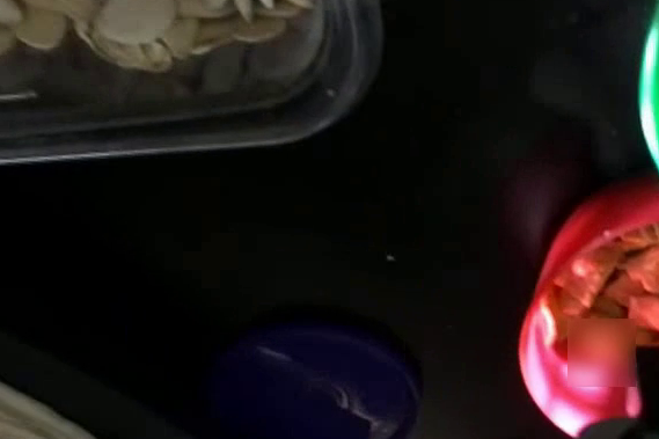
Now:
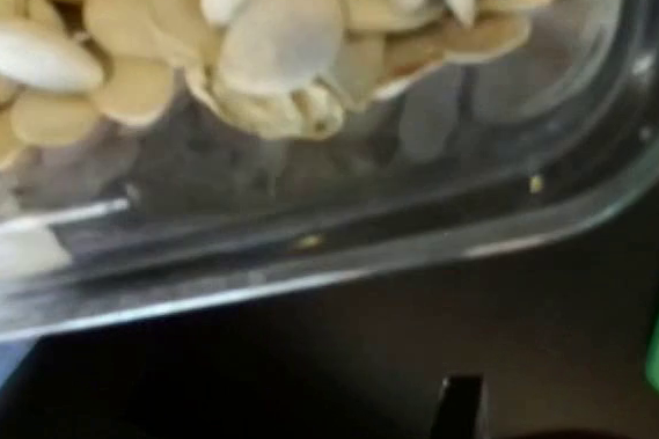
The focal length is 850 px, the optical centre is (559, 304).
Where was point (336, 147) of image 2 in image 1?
[165, 79]
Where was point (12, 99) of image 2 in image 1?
out of view
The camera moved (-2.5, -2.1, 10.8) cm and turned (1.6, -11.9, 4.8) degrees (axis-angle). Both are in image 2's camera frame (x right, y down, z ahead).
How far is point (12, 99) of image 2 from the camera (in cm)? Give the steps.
Same point in image 1: out of view, so can't triangulate
Depth ~ 12.8 cm
